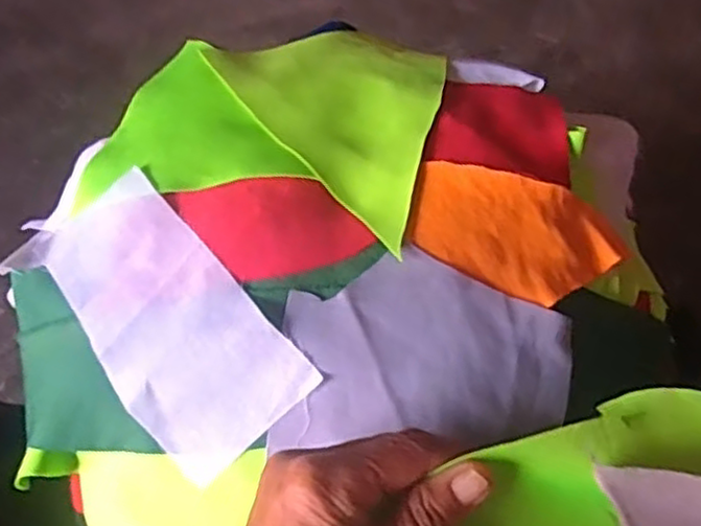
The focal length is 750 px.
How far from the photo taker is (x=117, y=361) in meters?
0.375

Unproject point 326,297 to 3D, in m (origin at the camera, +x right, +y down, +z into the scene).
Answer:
(-0.012, 0.017, 0.367)

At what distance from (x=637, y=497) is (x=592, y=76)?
0.880 meters

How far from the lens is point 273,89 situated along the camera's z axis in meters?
0.436

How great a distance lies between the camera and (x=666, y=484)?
0.958 feet

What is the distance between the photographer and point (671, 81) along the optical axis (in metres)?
1.063

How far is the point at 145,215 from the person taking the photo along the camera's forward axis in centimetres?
39.8

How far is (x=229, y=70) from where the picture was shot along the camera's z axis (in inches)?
17.69

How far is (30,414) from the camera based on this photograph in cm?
40.1

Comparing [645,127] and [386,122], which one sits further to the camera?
[645,127]

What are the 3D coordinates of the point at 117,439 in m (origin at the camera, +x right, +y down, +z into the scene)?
(-0.116, 0.088, 0.372)

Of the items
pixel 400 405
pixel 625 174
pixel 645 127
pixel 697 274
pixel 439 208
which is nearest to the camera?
pixel 400 405

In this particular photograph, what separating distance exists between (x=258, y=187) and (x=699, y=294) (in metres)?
0.697

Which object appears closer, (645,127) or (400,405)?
(400,405)

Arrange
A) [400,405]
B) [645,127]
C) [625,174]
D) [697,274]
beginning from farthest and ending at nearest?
[645,127]
[697,274]
[625,174]
[400,405]

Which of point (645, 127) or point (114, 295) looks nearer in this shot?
point (114, 295)

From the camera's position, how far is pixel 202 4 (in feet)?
3.491

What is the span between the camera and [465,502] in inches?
10.98

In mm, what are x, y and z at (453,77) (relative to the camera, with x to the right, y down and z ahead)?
(64, -114, 457)

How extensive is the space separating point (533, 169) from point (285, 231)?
0.146 m

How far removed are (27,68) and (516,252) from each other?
2.847 ft

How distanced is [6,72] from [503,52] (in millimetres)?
693

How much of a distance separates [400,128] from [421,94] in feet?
0.102
